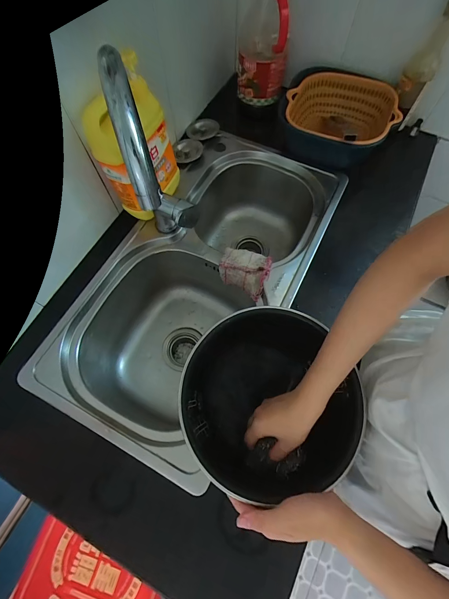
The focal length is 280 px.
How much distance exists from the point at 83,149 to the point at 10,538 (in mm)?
1403

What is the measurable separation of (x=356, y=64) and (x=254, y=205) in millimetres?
595

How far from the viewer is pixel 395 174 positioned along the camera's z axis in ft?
2.367

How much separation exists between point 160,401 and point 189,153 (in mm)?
589

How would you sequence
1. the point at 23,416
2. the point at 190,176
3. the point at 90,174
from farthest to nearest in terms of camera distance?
1. the point at 190,176
2. the point at 90,174
3. the point at 23,416

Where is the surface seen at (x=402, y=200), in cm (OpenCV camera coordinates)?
(45.9, -25.4, 72.0)

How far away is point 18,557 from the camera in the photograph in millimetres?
1038

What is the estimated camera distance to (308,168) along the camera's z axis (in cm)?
65.9

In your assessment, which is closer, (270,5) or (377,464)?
(377,464)

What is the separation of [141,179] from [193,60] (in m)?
0.690

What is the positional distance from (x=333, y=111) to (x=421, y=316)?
0.570 m

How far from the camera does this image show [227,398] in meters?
0.452

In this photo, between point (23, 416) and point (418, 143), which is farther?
point (418, 143)

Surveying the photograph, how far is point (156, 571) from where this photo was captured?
15.27 inches

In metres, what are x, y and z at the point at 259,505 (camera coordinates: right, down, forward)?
(0.040, 0.232, 0.316)

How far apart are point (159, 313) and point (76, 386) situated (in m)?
0.286

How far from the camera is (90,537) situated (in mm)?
404

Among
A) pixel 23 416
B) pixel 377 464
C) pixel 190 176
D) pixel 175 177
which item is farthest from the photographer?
pixel 190 176

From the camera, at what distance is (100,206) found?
1.791 feet

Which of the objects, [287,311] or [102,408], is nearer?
[287,311]

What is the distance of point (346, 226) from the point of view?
607mm

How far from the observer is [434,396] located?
0.256 metres

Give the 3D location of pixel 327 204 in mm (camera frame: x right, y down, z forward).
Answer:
(235, -217, 638)
